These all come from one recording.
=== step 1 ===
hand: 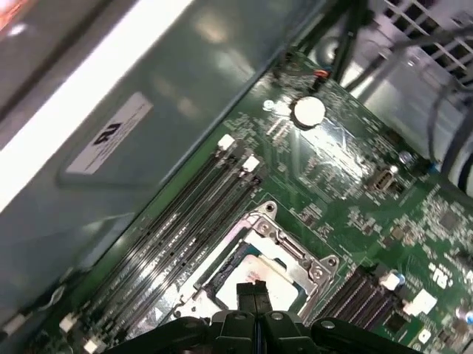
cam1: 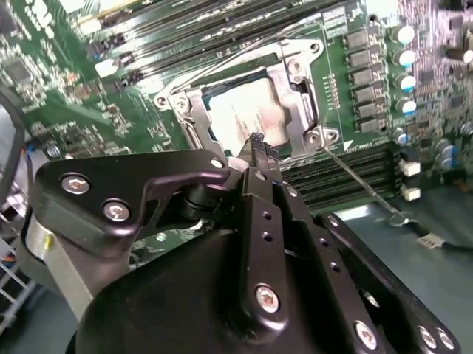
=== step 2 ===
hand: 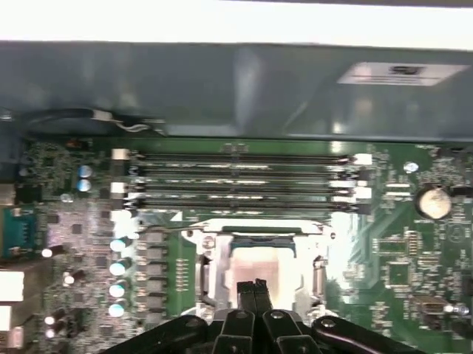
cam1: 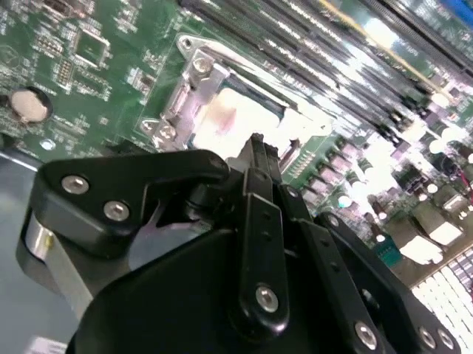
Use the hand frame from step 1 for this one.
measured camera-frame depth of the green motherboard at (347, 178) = 20.0 centimetres.
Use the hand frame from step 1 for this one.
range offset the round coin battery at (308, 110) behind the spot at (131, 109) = 10.8 centimetres.
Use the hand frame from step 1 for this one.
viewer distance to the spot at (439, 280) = 19.9 centimetres.
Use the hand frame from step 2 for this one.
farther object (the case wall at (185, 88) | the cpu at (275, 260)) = The cpu.
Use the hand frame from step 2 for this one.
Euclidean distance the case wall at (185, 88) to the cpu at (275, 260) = 12.2 centimetres.
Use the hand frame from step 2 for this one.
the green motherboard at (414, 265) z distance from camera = 19.5 centimetres.
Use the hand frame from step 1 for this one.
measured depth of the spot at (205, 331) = 10.4 centimetres.
